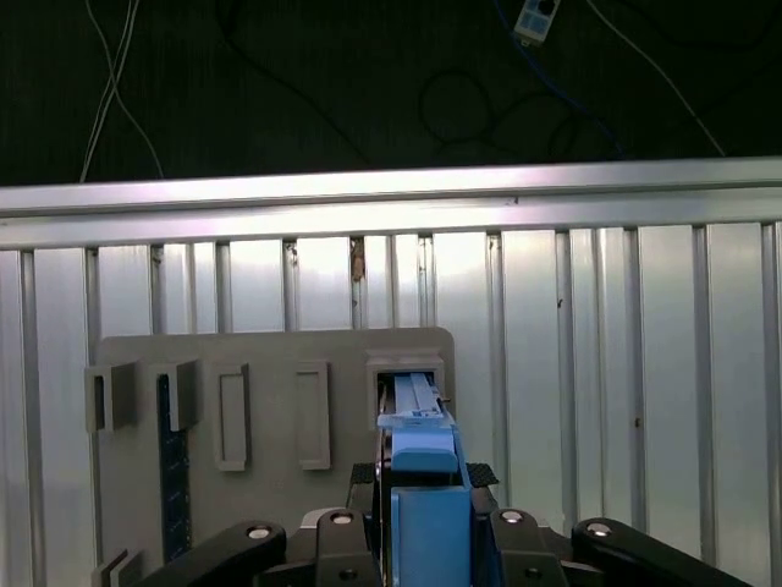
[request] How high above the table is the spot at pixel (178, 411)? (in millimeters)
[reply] 29
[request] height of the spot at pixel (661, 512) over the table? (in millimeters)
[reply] 0
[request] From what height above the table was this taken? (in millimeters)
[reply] 286
